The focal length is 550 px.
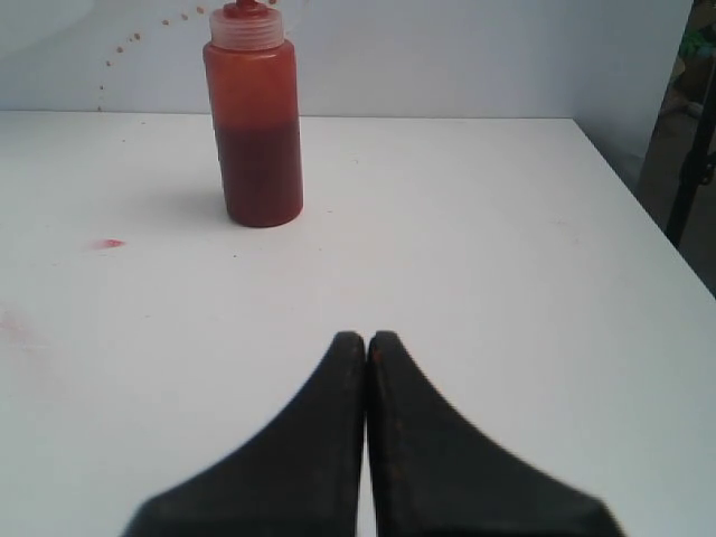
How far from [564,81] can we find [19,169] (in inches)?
24.19

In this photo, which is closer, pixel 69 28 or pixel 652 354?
pixel 652 354

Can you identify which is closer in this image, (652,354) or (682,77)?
(652,354)

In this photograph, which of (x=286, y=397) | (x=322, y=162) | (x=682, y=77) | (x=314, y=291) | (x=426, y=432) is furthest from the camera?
(x=682, y=77)

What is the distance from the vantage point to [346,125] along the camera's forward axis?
67.9 cm

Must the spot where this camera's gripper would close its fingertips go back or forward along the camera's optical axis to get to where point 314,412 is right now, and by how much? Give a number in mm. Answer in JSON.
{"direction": "back", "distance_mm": 38}

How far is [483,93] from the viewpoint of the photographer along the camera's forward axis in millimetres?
678

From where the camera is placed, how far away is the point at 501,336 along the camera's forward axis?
0.377m

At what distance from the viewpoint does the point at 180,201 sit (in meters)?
0.524

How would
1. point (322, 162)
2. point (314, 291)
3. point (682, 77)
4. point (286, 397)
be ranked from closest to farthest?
point (286, 397) → point (314, 291) → point (322, 162) → point (682, 77)

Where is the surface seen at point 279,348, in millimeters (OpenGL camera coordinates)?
(-52, -68, -365)

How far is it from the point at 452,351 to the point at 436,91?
40.9 centimetres

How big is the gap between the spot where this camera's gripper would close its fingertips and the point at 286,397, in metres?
0.224

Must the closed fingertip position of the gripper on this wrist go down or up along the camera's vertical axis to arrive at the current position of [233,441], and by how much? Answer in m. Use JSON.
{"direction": "down", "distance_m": 0.075}

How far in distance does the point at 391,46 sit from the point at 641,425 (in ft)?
1.597

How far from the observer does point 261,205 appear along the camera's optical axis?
18.64 inches

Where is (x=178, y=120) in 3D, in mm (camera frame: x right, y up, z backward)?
(-222, 156, -688)

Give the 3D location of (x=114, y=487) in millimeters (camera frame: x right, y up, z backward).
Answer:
(-124, -123, -284)

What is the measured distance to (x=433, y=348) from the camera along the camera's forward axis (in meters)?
0.366

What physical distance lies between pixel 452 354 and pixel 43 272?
1.046 ft

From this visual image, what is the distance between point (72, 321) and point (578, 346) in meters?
0.347

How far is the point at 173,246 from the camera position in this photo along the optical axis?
0.463m

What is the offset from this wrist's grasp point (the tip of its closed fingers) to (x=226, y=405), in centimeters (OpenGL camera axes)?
(-7.9, -6.1, -20.7)

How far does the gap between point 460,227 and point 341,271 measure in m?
0.123

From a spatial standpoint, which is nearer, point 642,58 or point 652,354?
point 652,354

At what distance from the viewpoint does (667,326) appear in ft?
1.274

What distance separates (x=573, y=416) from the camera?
323mm
